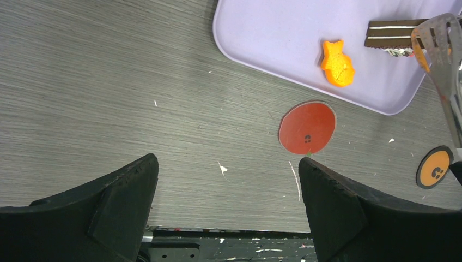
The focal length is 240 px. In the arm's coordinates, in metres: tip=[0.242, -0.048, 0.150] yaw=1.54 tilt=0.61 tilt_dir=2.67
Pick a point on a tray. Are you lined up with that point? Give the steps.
Tray: at (272, 32)
Going straight down, the gripper lands at: (195, 111)
Gap right in the image ≈ 0.089 m
Gap up in the image ≈ 0.086 m
Image right, in the arm's axes = (cos(yaw), sin(yaw)) = (cos(1.54), sin(1.54)) = (0.031, 1.000)
Image up, in the arm's axes = (-sin(yaw), cos(yaw)) = (-1.000, 0.031)
Move = gap right × image right + gap up × image up = 0.089 × (0.031, 1.000) + 0.086 × (-1.000, 0.031) = (-0.083, 0.092) m
Goal = tip + move = (0.242, -0.048) + (-0.083, 0.092) = (0.159, 0.044) m
Distance to move = √((-0.083)² + 0.092²) = 0.124 m
Lined up (within 0.02 m)? 0.124 ≥ 0.02, so no
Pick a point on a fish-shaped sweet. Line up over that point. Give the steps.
Fish-shaped sweet: at (335, 65)
Going straight down, the gripper lands at: (195, 111)
Gap right in the image ≈ 0.167 m
Gap up in the image ≈ 0.050 m
Image right, in the arm's axes = (cos(yaw), sin(yaw)) = (cos(1.54), sin(1.54)) = (0.031, 1.000)
Image up, in the arm's axes = (-sin(yaw), cos(yaw)) = (-1.000, 0.031)
Move = gap right × image right + gap up × image up = 0.167 × (0.031, 1.000) + 0.050 × (-1.000, 0.031) = (-0.045, 0.169) m
Goal = tip + move = (0.242, -0.048) + (-0.045, 0.169) = (0.197, 0.121) m
Distance to move = √((-0.045)² + 0.169²) = 0.175 m
Lined up before the move (within 0.02 m)? 0.175 ≥ 0.02, so no
